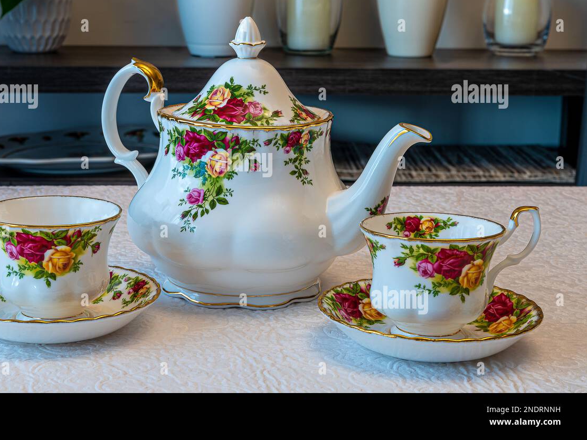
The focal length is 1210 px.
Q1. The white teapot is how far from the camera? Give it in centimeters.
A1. 81.1 cm

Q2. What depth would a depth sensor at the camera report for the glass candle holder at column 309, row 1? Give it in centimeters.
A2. 178.1 cm

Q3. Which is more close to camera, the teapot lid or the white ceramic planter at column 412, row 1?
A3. the teapot lid

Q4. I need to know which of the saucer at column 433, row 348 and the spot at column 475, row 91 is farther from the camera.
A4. the spot at column 475, row 91

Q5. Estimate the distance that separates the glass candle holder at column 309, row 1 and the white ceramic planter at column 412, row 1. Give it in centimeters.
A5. 15.1 cm

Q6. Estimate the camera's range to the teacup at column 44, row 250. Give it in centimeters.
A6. 75.6 cm

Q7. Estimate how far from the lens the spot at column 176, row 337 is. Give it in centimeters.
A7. 76.8 cm

